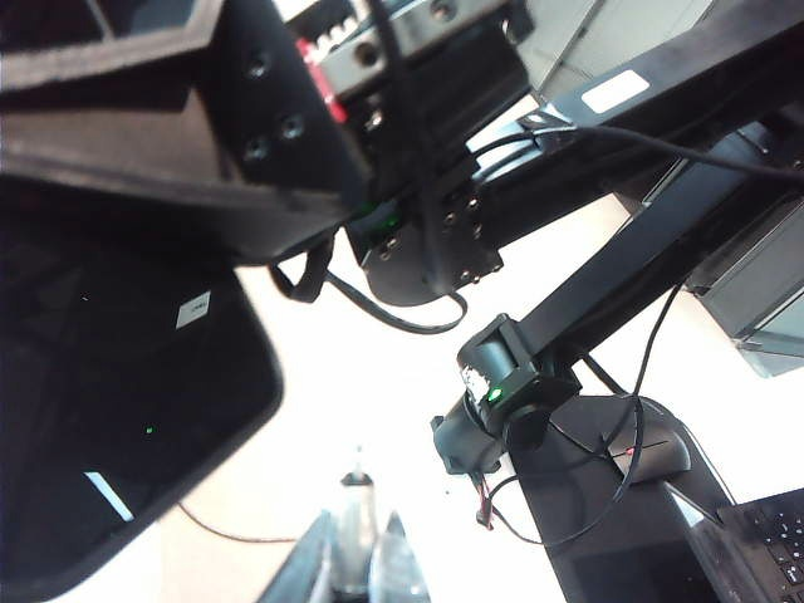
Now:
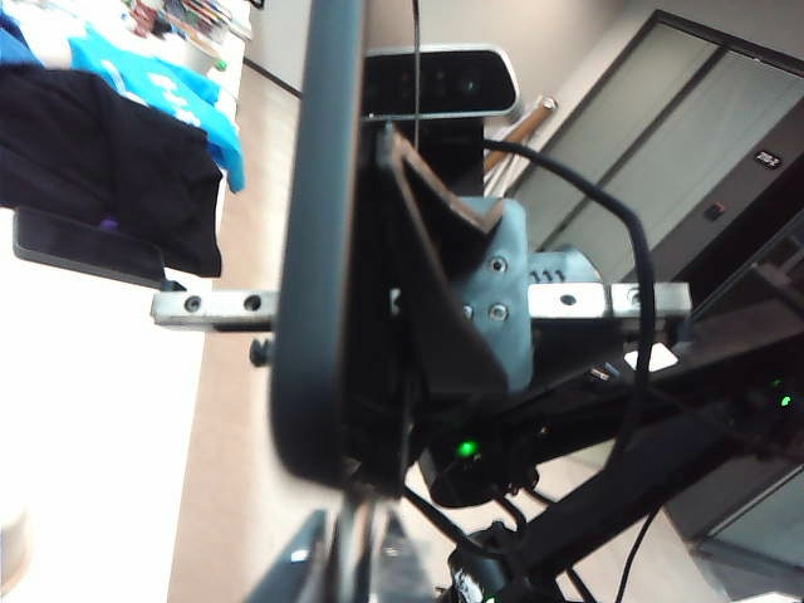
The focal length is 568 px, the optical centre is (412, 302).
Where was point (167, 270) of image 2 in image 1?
hidden
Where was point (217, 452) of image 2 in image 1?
hidden
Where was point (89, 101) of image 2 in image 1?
out of view
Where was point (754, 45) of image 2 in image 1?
out of view
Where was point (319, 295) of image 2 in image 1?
moved
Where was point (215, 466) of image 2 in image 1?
hidden
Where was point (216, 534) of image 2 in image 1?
hidden
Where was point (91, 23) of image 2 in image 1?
out of view
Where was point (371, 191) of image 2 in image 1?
moved
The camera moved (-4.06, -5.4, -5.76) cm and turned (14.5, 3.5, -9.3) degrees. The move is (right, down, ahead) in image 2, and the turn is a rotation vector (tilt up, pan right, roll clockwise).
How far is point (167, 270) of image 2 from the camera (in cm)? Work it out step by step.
In image 1: hidden, so can't triangulate
Depth by eye ≈ 68.9 cm
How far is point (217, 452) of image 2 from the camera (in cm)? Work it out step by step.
In image 1: hidden, so can't triangulate
Depth by eye ≈ 148.5 cm
